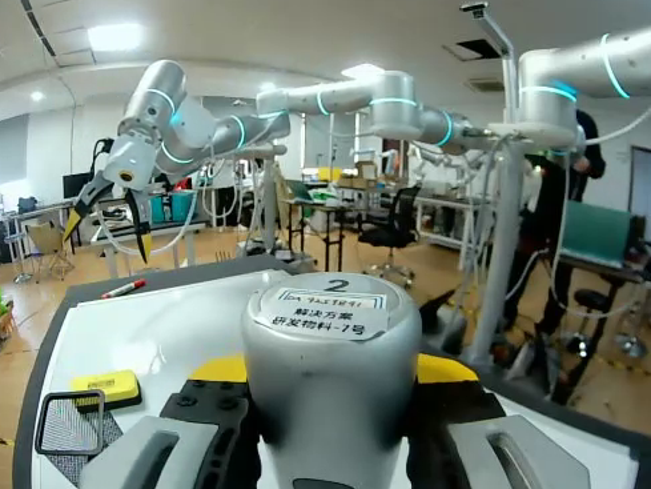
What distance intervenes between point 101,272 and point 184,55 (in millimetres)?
2961

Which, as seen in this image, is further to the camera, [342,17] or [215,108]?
[215,108]

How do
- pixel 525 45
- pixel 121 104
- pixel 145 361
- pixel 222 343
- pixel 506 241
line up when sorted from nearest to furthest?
pixel 145 361
pixel 222 343
pixel 506 241
pixel 525 45
pixel 121 104

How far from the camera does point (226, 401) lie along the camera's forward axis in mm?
71

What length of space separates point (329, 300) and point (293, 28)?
3.414 meters

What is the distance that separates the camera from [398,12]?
1972mm

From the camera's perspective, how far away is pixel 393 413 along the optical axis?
0.068m

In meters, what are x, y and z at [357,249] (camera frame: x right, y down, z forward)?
(0.410, 0.070, 3.612)

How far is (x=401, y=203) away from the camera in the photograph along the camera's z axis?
251.2cm

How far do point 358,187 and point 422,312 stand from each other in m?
3.457

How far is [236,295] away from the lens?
0.614m

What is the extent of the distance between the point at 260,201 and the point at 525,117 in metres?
2.244

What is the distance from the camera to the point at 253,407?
0.247 ft

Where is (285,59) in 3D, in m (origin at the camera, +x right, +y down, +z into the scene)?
(-0.602, -2.629, 3.370)

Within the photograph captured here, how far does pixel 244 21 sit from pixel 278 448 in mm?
3343

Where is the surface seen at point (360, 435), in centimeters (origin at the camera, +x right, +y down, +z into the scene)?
(0.9, 5.2, 6.4)

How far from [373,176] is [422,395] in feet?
14.672

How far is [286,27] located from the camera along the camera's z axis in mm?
2422

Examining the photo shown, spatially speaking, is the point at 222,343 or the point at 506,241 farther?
the point at 506,241

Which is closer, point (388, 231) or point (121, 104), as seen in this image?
point (388, 231)

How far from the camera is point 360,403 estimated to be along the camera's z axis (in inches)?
2.45

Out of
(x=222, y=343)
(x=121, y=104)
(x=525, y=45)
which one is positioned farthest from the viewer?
(x=121, y=104)

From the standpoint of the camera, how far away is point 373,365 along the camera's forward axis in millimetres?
62
